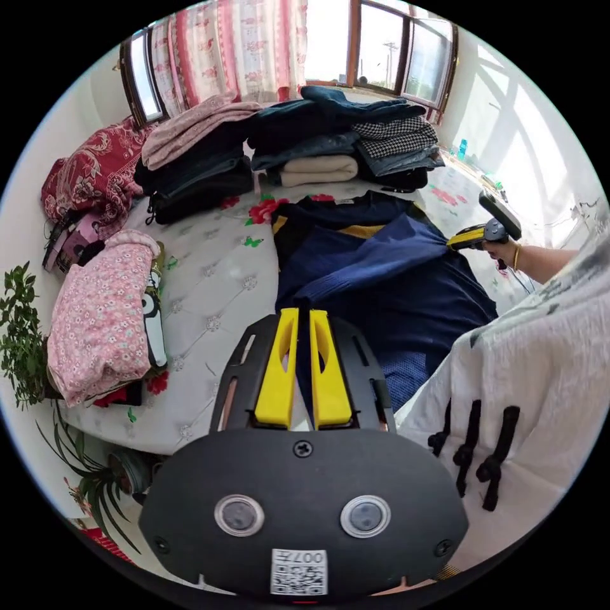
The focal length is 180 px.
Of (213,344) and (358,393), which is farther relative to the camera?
(213,344)

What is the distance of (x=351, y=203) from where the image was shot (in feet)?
1.690

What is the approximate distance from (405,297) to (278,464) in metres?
0.407

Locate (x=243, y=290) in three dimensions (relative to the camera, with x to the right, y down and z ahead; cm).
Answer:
(-14.5, -4.5, 39.3)

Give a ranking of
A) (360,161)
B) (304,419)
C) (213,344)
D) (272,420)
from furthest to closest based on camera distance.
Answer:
1. (360,161)
2. (213,344)
3. (304,419)
4. (272,420)

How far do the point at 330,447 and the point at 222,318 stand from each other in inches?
14.81

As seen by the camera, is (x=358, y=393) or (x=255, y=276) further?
(x=255, y=276)

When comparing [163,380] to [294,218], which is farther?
[294,218]

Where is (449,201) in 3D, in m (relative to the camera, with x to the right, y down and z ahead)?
(0.677, -0.515, 0.584)

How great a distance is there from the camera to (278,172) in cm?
52.7

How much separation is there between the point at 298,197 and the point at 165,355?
23.34 inches

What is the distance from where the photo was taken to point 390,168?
0.460 m

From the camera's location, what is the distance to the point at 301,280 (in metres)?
0.384

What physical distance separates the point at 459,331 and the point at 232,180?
82.3 cm

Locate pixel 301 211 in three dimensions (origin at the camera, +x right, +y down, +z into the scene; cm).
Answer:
(-1.4, -27.8, 46.2)

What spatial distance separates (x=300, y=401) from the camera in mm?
295

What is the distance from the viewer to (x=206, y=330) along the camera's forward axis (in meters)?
0.356

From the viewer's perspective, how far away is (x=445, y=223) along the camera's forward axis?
1.649 ft

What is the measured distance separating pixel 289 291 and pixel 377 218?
36.4 centimetres

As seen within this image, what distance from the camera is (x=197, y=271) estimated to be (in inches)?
16.58

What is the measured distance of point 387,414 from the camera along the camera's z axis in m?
0.061

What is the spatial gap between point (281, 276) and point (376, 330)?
9.24 inches

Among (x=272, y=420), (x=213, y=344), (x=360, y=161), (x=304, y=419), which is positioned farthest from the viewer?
(x=360, y=161)
